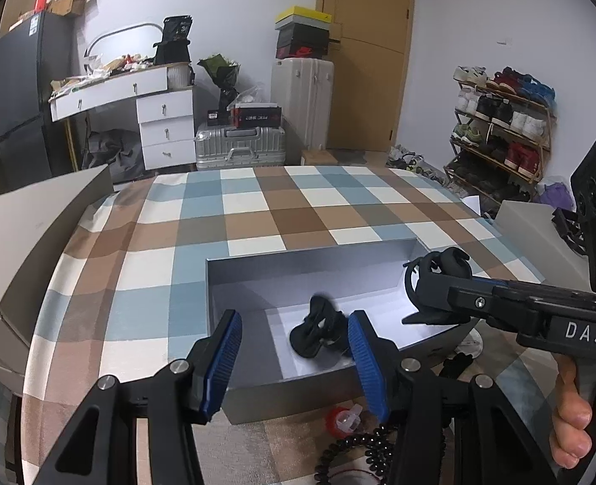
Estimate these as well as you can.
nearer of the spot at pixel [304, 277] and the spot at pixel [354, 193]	the spot at pixel [304, 277]
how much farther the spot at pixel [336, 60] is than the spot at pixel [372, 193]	122.3cm
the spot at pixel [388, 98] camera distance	198.1cm
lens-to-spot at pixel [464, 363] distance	17.2cm
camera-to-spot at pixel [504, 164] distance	105.7cm
